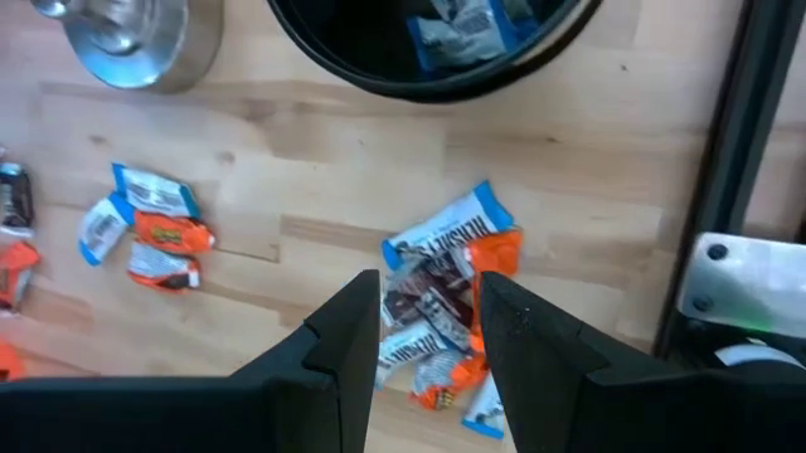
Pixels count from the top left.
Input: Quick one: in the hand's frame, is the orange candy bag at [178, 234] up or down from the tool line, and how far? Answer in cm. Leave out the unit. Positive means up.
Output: -7.6
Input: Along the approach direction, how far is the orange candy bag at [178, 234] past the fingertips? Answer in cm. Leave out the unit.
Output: 23.0
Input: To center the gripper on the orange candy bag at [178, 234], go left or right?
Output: left
